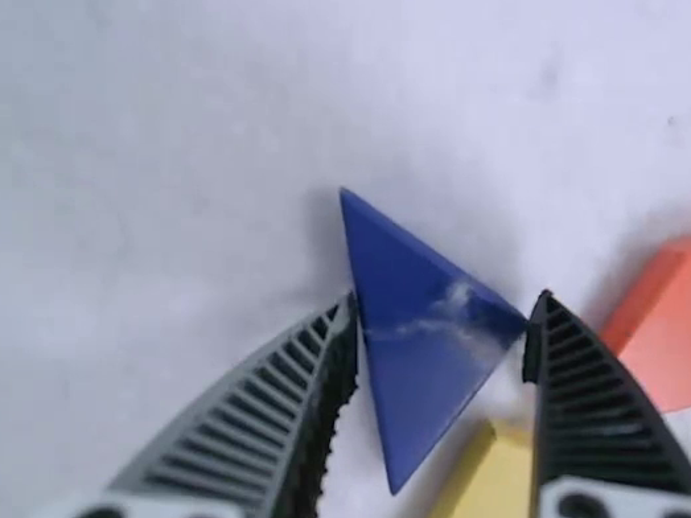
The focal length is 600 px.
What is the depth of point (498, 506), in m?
0.13
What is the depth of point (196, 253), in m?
0.12
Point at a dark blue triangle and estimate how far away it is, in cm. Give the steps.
Pixel: (406, 276)
Edge pixels: (365, 342), (522, 315)
Size in pixels = √((522 - 365)² + (342 - 315)²) = 159 px
Physical size ≈ 3.1 cm
Distance = focal length × physical size / size in pixels = 600 × 3.1 / 159 = 11.7 cm
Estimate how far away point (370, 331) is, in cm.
11.8
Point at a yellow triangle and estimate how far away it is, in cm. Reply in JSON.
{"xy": [498, 480], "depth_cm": 12.6}
